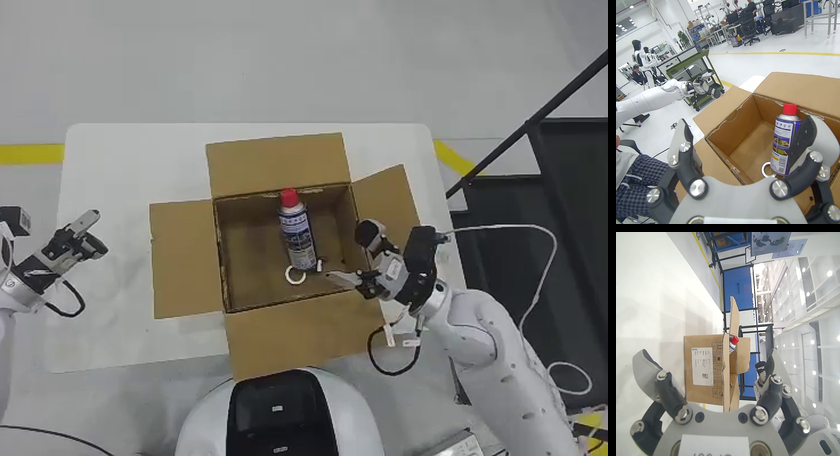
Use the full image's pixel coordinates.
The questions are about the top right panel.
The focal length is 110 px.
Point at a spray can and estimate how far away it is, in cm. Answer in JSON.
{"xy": [783, 143], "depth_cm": 28.1}
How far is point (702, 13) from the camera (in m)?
5.02
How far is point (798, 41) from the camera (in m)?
2.60
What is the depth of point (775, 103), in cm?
34.8
